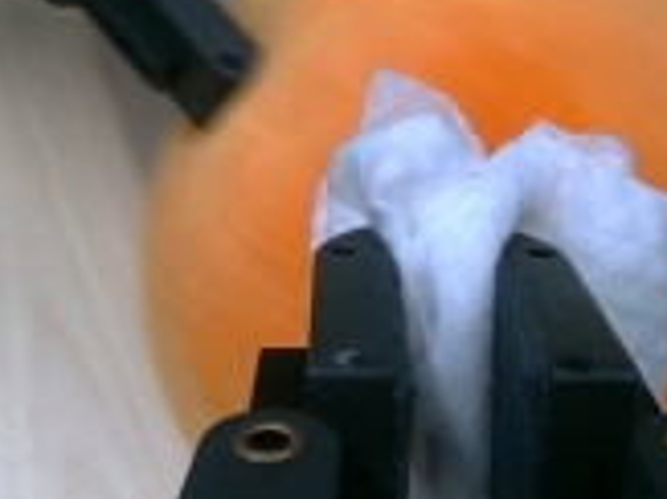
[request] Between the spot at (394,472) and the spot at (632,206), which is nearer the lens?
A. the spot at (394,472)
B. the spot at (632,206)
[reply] A
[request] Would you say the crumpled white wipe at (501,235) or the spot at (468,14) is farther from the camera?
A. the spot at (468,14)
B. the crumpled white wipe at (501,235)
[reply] A
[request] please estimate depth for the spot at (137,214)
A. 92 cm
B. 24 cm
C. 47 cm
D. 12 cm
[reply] B
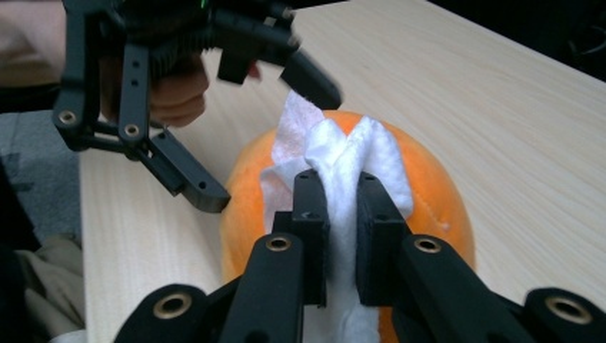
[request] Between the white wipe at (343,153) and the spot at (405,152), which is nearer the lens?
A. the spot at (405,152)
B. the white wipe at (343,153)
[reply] B
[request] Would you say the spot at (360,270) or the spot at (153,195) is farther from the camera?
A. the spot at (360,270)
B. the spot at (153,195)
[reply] B
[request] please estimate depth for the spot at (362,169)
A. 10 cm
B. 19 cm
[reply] A
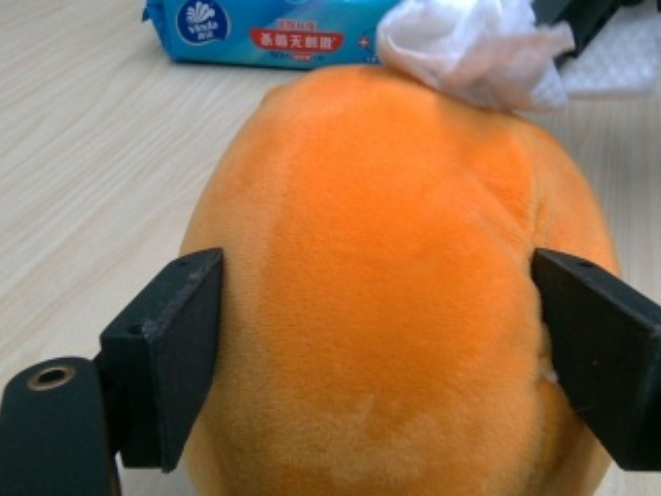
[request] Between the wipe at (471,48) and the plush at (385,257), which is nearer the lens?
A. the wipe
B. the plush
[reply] B
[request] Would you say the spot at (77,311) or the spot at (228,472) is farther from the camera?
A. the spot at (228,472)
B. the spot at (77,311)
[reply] B
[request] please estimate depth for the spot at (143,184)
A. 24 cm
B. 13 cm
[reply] A
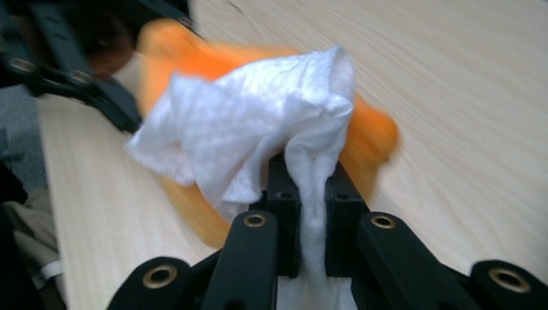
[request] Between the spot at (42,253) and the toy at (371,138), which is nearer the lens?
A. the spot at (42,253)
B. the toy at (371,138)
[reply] B
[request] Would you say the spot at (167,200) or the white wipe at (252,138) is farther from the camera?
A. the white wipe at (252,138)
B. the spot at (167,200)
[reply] B
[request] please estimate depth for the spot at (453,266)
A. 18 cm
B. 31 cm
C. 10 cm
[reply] A
